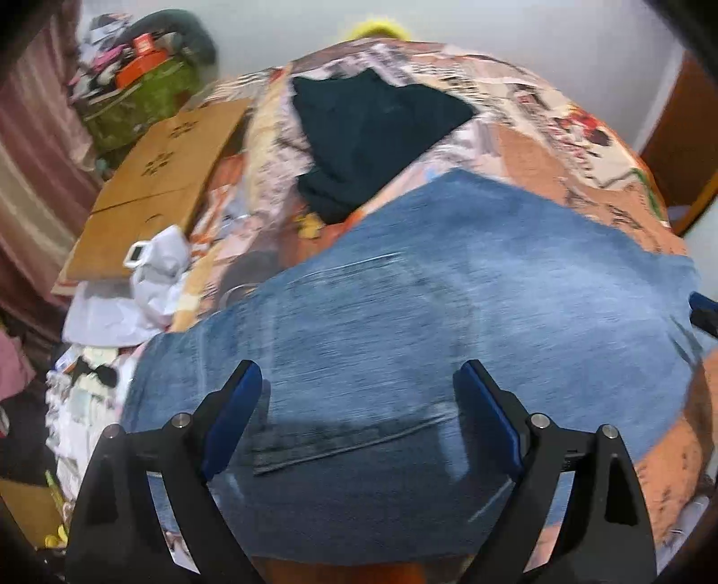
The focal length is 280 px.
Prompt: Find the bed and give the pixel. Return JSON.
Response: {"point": [560, 148]}

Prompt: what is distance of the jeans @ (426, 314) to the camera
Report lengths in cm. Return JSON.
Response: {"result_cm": 15.0}

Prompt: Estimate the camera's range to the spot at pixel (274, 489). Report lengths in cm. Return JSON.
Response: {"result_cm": 10.6}

